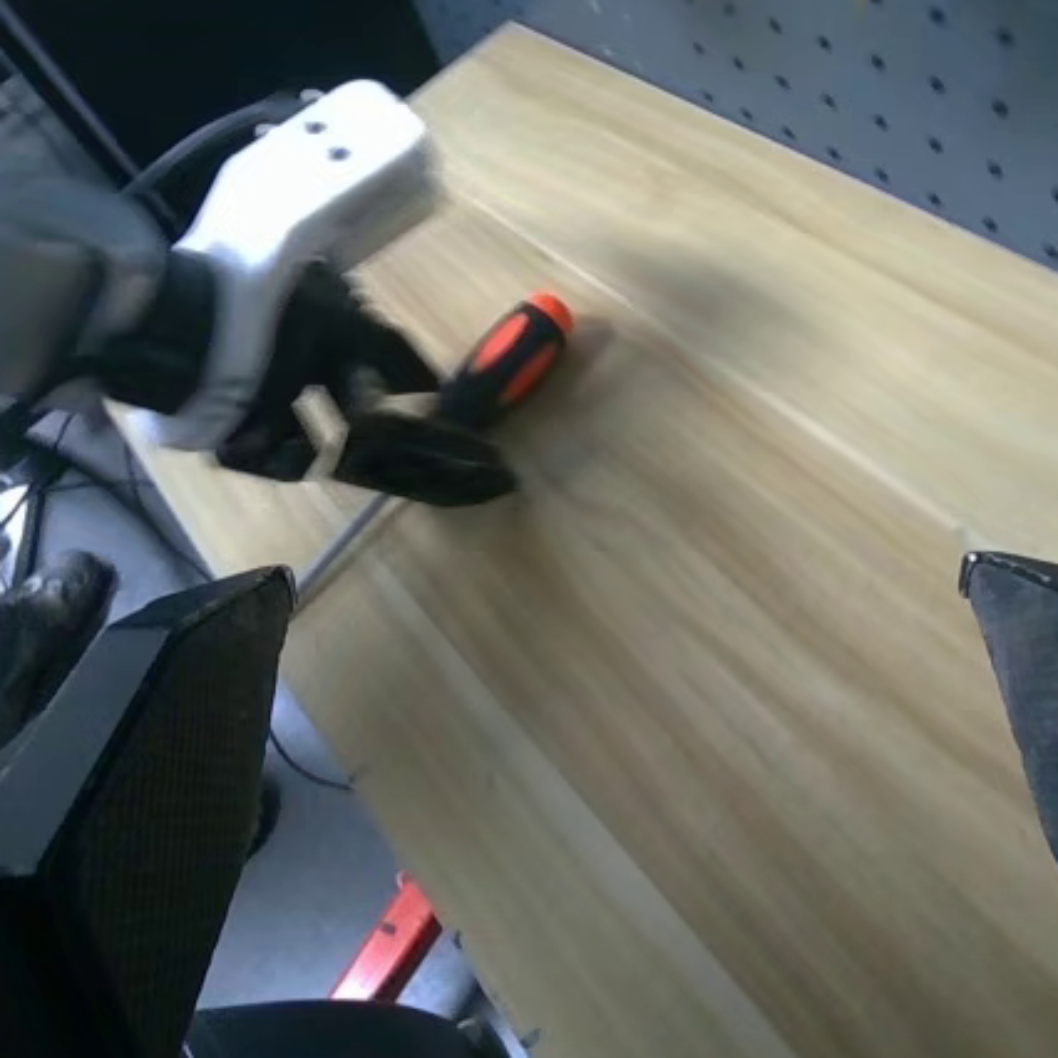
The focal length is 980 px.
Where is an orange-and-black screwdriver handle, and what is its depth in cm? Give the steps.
Location: (517, 351)
Endpoints: (481, 338), (532, 389)
Size in pixels = √((532 - 481)² + (389 - 338)²) = 72 px
True size ≈ 2.7 cm
Depth = focal length × true size / size in pixels = 980 × 2.7 / 72 = 36.8 cm
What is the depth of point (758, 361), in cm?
35.3
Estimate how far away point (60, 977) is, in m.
0.064
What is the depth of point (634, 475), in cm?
34.7
